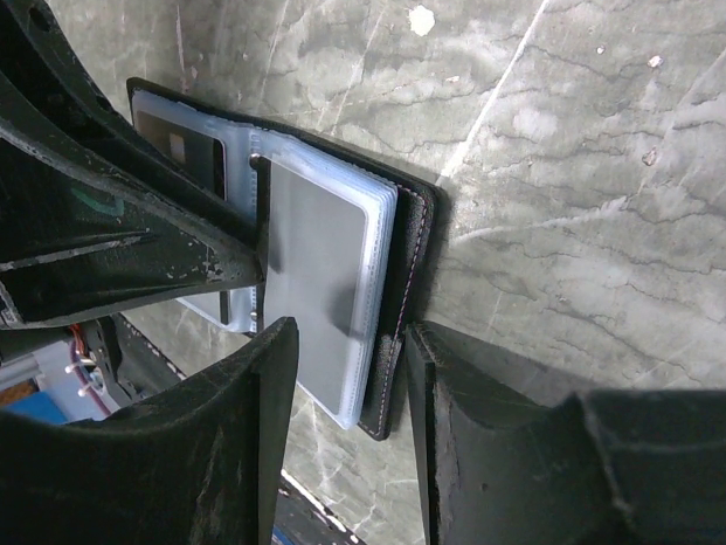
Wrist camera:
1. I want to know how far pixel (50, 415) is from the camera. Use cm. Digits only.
71.4
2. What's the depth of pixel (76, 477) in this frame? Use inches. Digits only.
1.8
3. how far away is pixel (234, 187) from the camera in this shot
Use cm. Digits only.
17.5
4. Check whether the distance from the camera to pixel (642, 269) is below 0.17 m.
yes
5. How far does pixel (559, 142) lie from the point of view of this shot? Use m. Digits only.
0.103
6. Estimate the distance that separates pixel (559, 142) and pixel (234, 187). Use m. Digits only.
0.118
